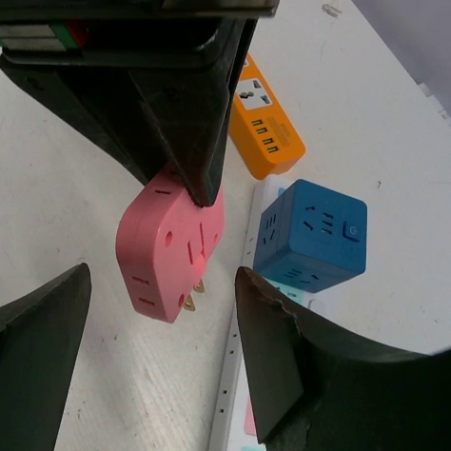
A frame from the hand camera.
<question>Tell me the sideways offset of the white power strip @ (232, 433) relative to the end effector. (Unit: mm)</question>
<answer>44 mm right.</answer>
<question>Is the blue cube socket @ (311, 249) still farther away than 40 mm along the line the tool tip is pointing? (Y/N)</question>
<answer>Y.</answer>
<question>how far in front of the tool tip is the orange power strip @ (266, 140), along the approach
(Unit: mm)</question>
<answer>211 mm.</answer>
<question>The gripper needs to line up with the pink plug @ (167, 238); what side-to-side move does that take? (Unit: mm)</question>
<answer>3 mm right.</answer>
